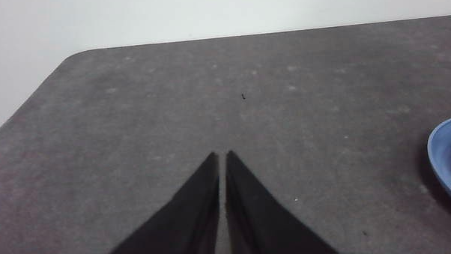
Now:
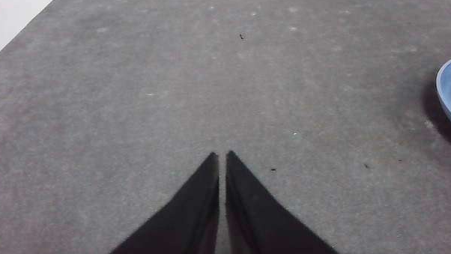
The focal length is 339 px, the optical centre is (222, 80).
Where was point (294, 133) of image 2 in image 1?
[295, 199]
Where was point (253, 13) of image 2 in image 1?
[254, 72]
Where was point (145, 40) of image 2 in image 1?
[152, 101]
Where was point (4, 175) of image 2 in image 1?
[18, 244]
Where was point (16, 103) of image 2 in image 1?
[29, 168]
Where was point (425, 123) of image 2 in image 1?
[420, 187]
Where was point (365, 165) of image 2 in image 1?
[364, 233]
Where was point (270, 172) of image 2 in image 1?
hidden
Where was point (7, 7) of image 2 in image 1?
[21, 66]
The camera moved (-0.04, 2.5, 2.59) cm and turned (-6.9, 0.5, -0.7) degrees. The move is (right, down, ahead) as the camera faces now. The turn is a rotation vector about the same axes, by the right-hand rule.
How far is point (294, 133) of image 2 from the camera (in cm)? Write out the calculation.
Match in image 1: (295, 199)
Lens distortion: small
Corrected for the turn = (295, 199) rotated by (6.9, -0.5, 0.7) degrees = (288, 155)
Disparity in y = 155 − 133 = 22 px
Pixels from centre = 155 − 80 = 75 px
Depth = (focal length × move down − pixels from centre × move ahead) / disparity = (339 × 2.5 − 75 × 2.59) / 22 = (847.5 − 194.25) / 22 = 653.25 / 22 = 29.7 cm
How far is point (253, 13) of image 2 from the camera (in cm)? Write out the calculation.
Match in image 1: (254, 72)
Lens distortion: small
Corrected for the turn = (254, 72) rotated by (6.9, -0.5, 0.7) degrees = (252, 31)
Disparity in y = 31 − 13 = 18 px
Pixels from centre = 31 − 80 = -49 px
Depth = (focal length × move down − pixels from centre × move ahead) / disparity = (339 × 2.5 − (-49) × 2.59) / 18 = (847.5 − (-126.91)) / 18 = 974.41 / 18 = 54.1 cm
